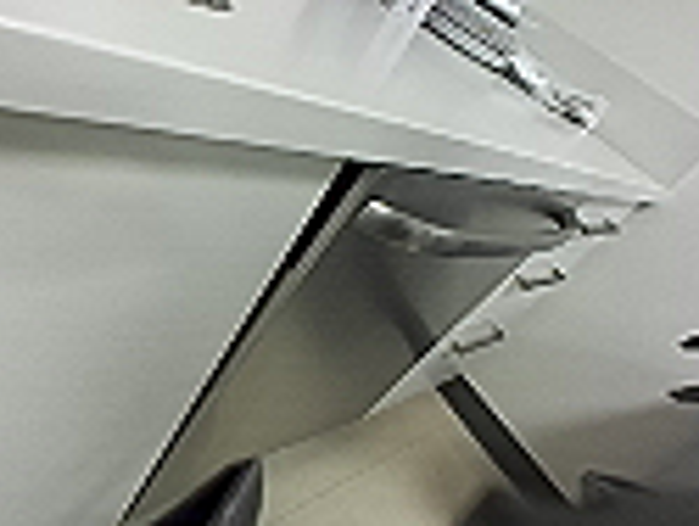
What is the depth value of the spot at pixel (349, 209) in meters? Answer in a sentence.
The depth is 0.475 m.
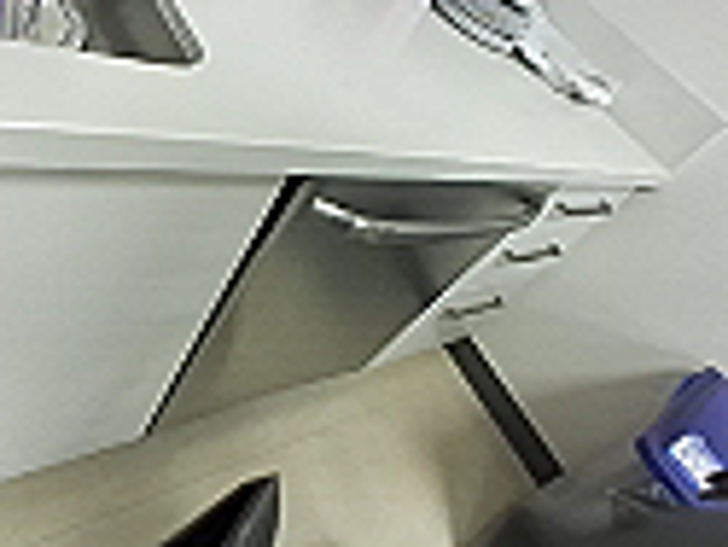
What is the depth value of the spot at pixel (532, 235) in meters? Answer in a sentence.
The depth is 1.243 m.
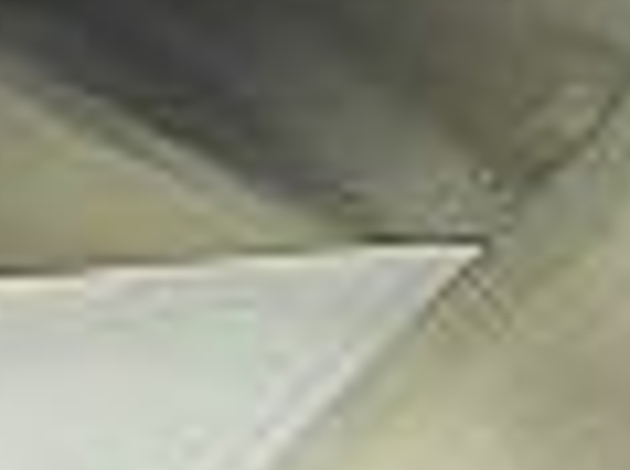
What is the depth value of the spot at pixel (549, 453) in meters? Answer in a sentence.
The depth is 1.029 m.
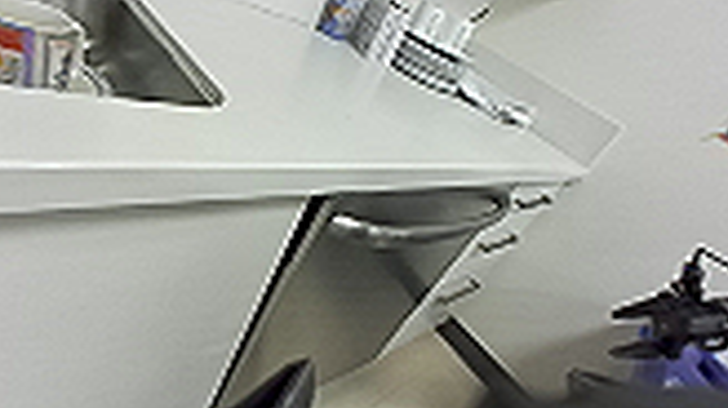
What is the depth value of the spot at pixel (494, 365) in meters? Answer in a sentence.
The depth is 1.561 m.
